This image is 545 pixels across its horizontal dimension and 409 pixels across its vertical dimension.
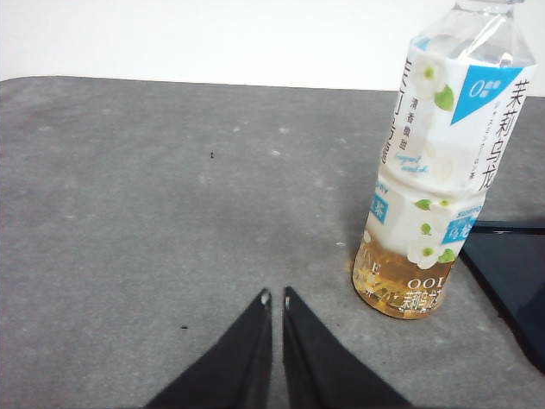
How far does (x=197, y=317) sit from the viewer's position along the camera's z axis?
262 mm

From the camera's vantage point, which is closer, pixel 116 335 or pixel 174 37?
pixel 116 335

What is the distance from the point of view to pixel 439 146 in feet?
0.62

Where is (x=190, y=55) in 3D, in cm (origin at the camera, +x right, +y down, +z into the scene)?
(-13.9, -25.1, 66.6)

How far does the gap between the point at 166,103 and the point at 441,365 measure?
50.5cm

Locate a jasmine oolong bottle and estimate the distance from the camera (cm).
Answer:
(437,163), 19.2 cm

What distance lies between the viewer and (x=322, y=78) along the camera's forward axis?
0.70 metres

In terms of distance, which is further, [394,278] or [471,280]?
[471,280]

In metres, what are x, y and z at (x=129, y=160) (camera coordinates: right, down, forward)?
(-0.157, -0.049, 0.436)

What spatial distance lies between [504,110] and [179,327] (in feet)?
0.71

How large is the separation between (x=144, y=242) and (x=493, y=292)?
10.70 inches

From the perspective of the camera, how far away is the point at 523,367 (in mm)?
244

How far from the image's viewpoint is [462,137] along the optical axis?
18.1cm

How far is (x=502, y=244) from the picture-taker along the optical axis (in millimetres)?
344

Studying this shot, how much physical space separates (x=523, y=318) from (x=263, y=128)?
0.37m

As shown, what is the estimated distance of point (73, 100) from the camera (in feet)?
1.90

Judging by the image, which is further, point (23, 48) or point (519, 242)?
point (23, 48)

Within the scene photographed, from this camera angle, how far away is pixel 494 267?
318 millimetres

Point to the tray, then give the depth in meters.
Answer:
[513,284], 0.302 meters
